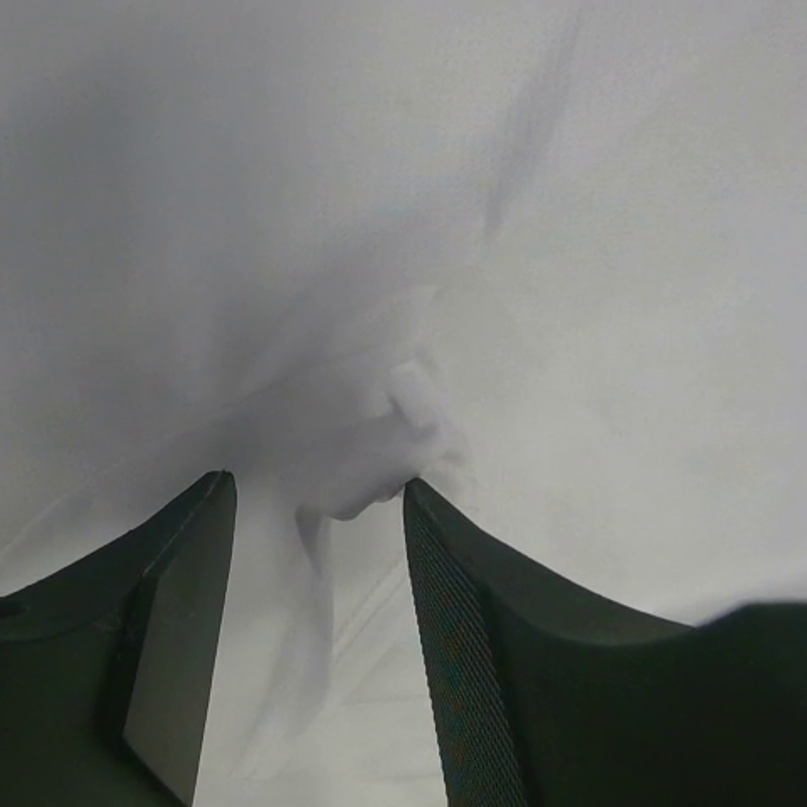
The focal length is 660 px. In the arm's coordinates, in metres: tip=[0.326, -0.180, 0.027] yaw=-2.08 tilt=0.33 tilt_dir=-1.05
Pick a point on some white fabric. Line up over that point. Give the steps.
White fabric: at (125, 247)
Where the gripper would land: (304, 453)
Offset right in the picture ~ -0.033 m
Offset up in the picture ~ 0.054 m
Picture right, in the arm's axes = (cos(yaw), sin(yaw)) = (cos(-2.08), sin(-2.08)) = (-0.487, -0.873)
Picture up, in the arm's axes = (-sin(yaw), cos(yaw)) = (0.873, -0.487)
Move = offset right * picture right + offset up * picture up = -0.033 * (-0.487, -0.873) + 0.054 * (0.873, -0.487) = (0.063, 0.003) m
Goal = tip + move = (0.326, -0.180) + (0.063, 0.003) = (0.389, -0.177) m
Length of the move = sqrt(0.063**2 + 0.003**2) = 0.063 m
Lined up before the move (within 0.02 m)? 0.063 >= 0.02, so no
